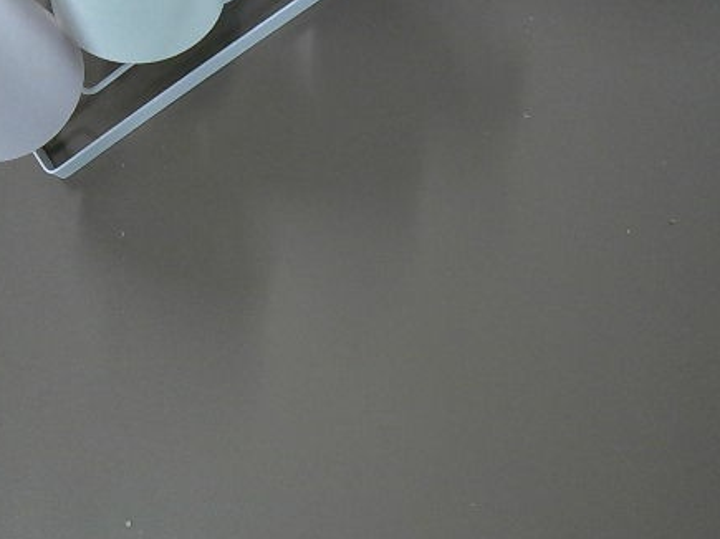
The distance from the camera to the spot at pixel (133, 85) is 42.0 cm.
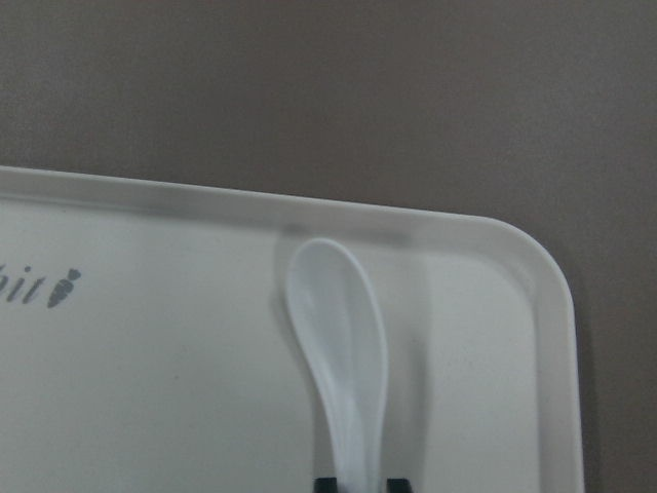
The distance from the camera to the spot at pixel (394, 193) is 20.5 cm.
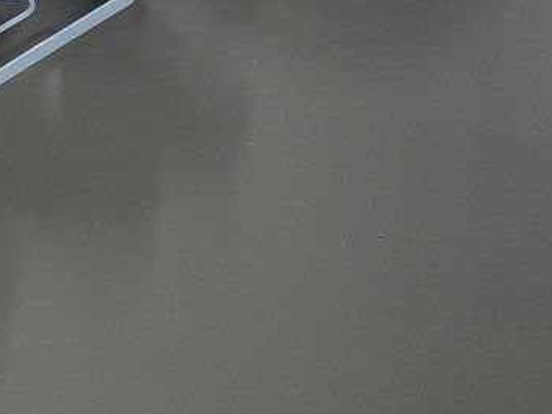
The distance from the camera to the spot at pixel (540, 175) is 43.5 cm.
